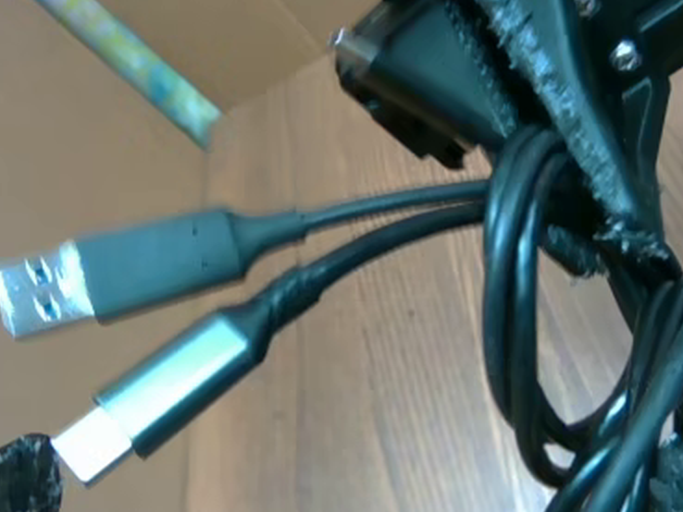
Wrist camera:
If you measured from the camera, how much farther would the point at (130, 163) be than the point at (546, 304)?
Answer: About 28 cm
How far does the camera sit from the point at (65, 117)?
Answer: About 78 cm
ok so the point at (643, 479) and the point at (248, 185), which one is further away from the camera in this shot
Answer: The point at (248, 185)
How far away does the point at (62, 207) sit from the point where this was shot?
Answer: About 72 cm
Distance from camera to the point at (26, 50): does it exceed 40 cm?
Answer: Yes
